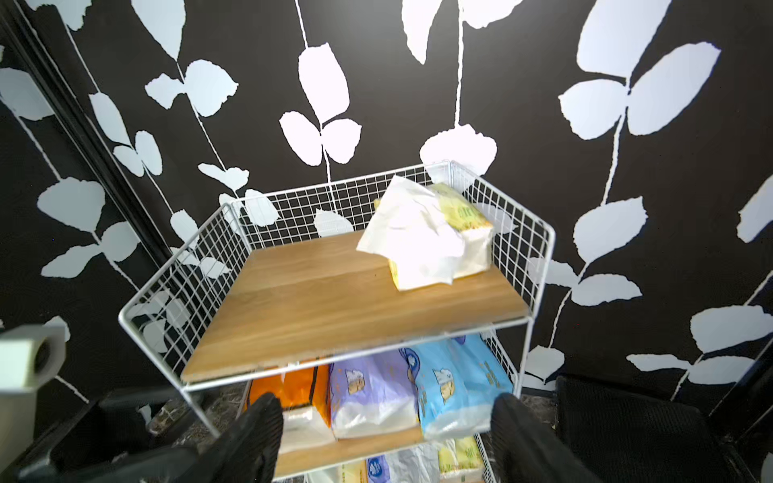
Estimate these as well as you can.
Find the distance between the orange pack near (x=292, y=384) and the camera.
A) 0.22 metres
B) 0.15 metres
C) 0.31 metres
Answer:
C
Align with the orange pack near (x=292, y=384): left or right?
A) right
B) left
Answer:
B
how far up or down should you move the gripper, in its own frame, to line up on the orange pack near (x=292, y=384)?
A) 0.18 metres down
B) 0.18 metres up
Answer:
A
